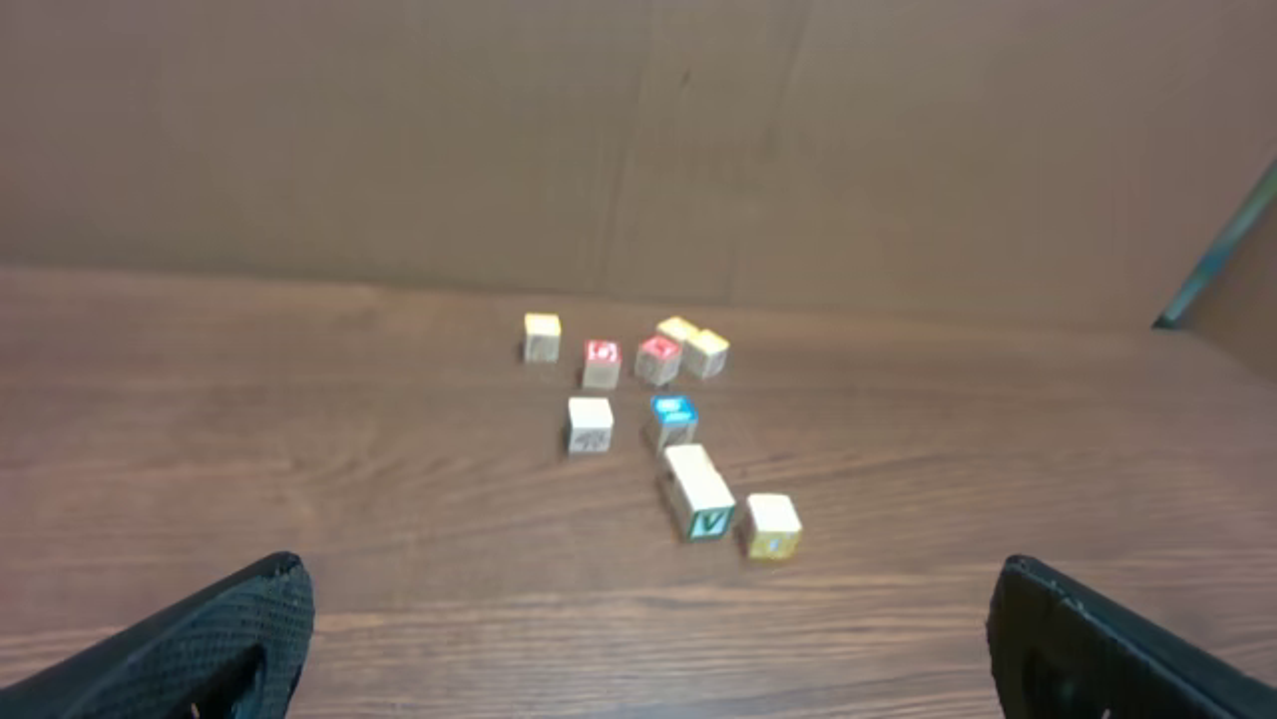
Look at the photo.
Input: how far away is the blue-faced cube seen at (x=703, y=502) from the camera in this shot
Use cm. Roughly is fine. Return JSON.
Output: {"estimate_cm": 42}
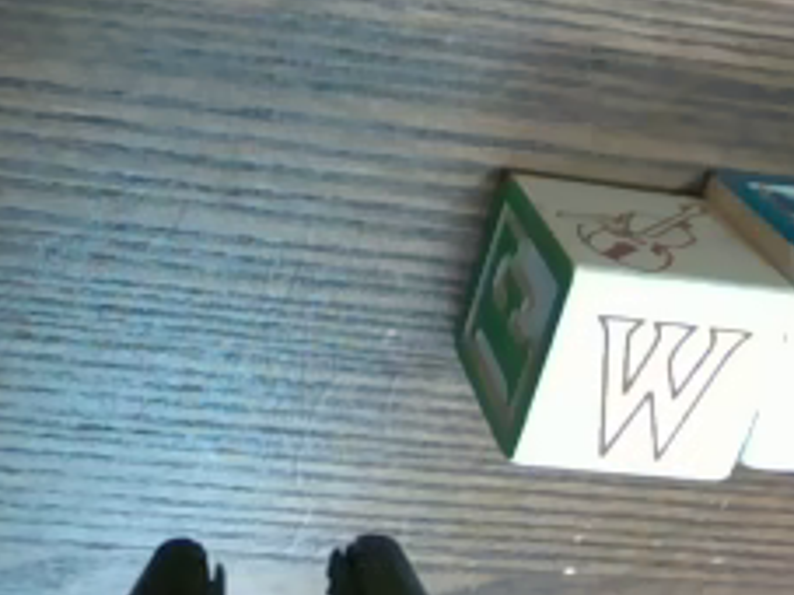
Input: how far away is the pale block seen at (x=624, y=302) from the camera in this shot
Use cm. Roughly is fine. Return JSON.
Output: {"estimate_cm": 14}
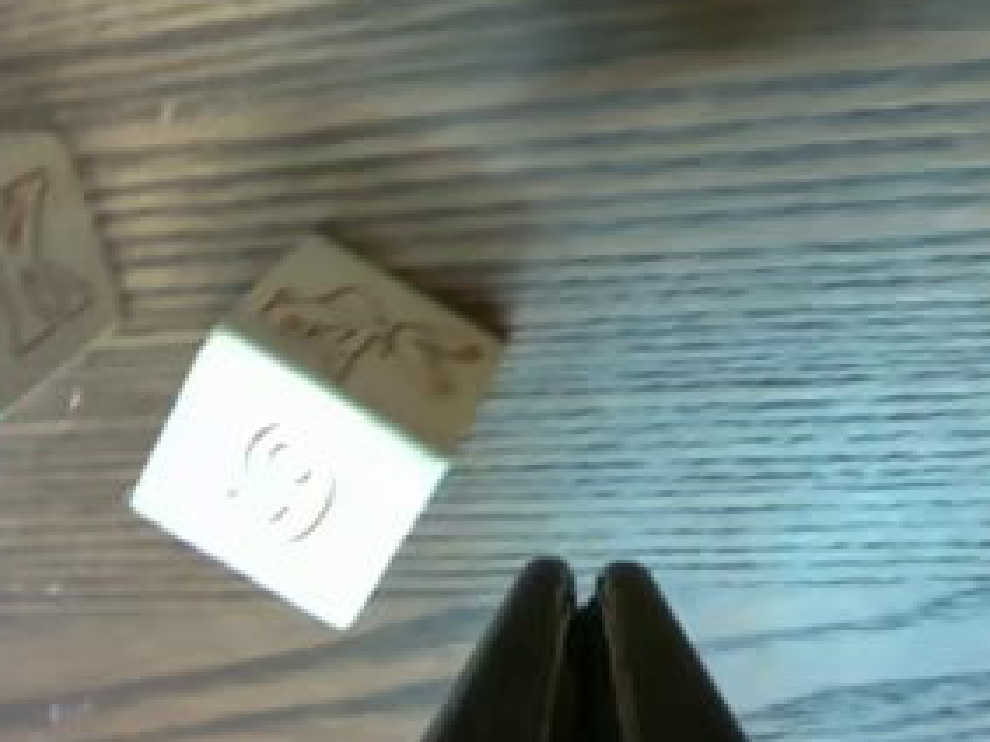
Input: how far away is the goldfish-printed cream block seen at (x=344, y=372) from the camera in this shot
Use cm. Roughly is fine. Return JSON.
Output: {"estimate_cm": 13}
